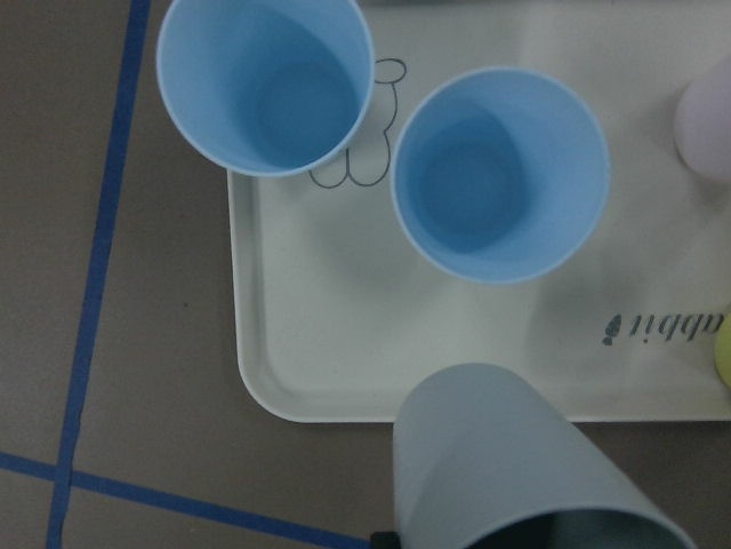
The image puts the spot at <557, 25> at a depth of 258 mm.
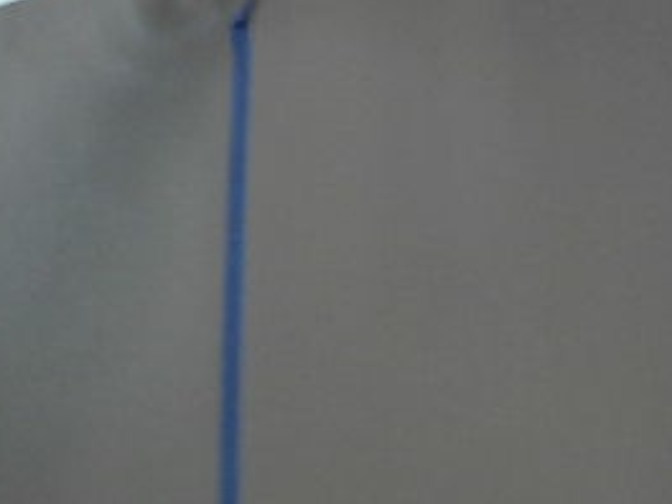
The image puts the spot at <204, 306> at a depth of 546 mm.
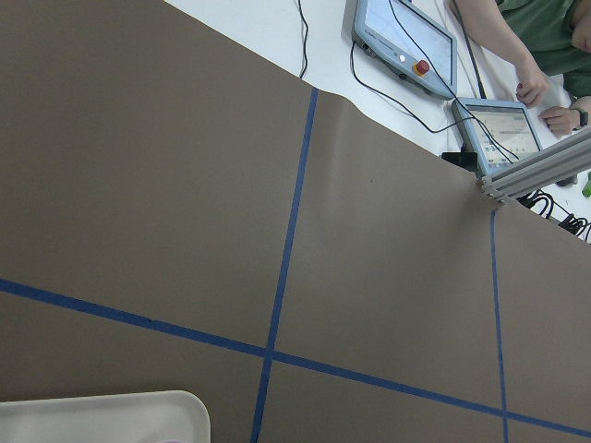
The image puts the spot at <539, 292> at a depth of 783 mm.
